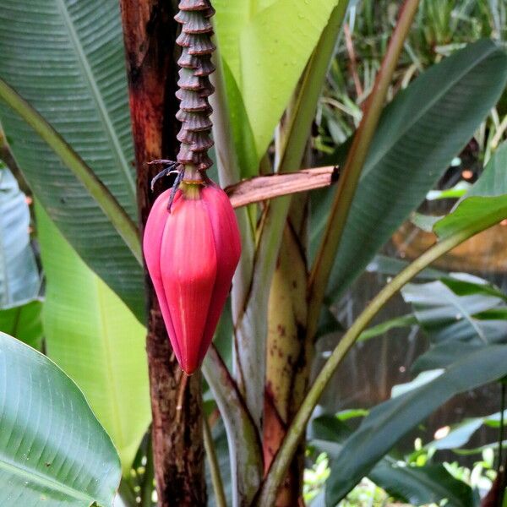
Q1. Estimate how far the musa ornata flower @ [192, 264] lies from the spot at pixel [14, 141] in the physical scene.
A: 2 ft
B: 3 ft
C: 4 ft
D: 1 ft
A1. A: 2 ft

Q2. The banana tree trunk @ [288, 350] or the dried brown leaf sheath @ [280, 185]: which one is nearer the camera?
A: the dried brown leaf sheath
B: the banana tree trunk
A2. A: the dried brown leaf sheath

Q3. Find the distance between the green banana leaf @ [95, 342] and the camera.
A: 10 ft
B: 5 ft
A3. B: 5 ft

